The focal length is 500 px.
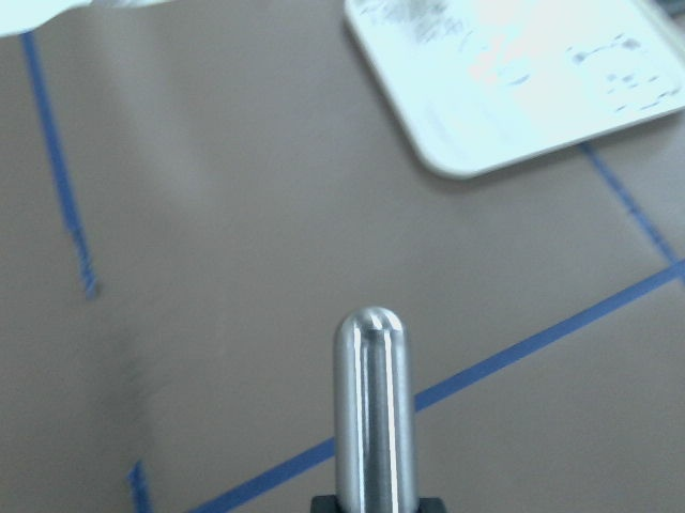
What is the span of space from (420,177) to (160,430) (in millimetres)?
256

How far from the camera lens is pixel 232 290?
0.333 meters

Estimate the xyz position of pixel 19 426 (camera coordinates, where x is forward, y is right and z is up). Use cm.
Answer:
(28.2, -18.4, -9.6)

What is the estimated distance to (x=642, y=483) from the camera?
310 millimetres

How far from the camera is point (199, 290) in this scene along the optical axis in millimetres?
330

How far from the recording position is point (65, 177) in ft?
1.167

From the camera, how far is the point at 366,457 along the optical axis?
0.122m

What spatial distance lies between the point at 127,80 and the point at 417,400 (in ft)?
1.093

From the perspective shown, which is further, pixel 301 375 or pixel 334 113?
pixel 334 113

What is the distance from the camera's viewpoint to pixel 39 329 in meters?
0.307

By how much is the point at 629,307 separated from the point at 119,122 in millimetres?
408

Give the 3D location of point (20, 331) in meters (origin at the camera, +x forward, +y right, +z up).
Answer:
(0.305, -0.198, -0.045)

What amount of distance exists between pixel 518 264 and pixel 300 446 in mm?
203

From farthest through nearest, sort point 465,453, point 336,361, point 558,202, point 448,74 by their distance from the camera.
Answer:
point 448,74 → point 558,202 → point 465,453 → point 336,361

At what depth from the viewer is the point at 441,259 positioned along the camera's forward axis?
0.363 meters

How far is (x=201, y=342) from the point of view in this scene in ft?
1.035

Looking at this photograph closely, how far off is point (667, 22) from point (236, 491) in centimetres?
58.6

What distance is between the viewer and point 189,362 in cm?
30.9

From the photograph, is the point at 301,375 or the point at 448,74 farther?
the point at 448,74

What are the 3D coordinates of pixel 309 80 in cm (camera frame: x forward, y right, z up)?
(42.4, -2.8, 15.2)

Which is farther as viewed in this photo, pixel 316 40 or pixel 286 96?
pixel 316 40

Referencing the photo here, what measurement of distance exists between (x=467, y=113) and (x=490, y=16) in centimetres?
13.2

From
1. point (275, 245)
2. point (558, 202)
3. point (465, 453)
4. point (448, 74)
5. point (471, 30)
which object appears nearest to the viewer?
point (465, 453)
